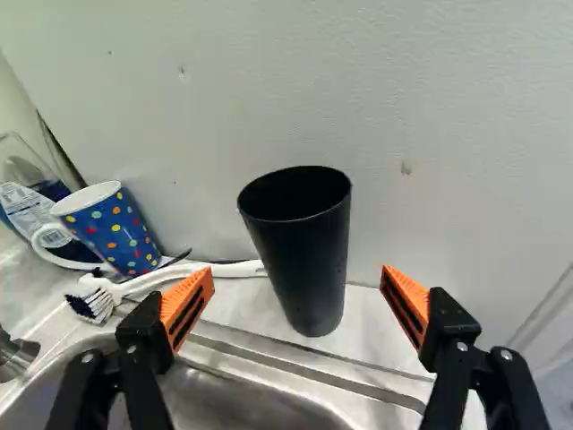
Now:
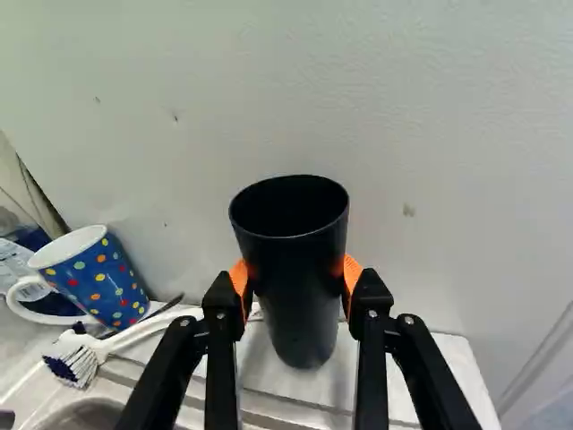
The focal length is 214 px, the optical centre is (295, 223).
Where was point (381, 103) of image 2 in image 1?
[384, 51]
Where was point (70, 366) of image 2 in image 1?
[89, 304]
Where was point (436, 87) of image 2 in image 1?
[441, 34]
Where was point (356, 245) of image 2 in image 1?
[354, 206]
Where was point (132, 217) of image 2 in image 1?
[143, 173]
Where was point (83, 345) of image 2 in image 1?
[101, 287]
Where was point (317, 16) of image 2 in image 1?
out of view
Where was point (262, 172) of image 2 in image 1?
[265, 127]
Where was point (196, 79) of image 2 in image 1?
[202, 26]
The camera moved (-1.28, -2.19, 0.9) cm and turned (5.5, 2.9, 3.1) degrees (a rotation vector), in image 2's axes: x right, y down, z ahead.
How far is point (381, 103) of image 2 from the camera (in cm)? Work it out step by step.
Same point in image 1: (384, 51)
Lens distortion: small
Without the rotation = (384, 51) rotated by (-5.5, -2.9, -3.1) degrees = (358, 81)
Disparity in x = 358 − 381 = -23 px
Pixels from centre = 358 − 295 = 63 px
Depth = (focal length × move right − pixels from centre × move ahead) / disparity = (214 × (-1.28) − 63 × 0.9) / (-23) = (-273.92 − 56.7) / (-23) = -330.62 / (-23) = 14.4 cm
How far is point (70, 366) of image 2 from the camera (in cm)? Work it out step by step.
Same point in image 1: (89, 304)
Lens distortion: too large to triangulate
Depth by eye ≈ 23.4 cm
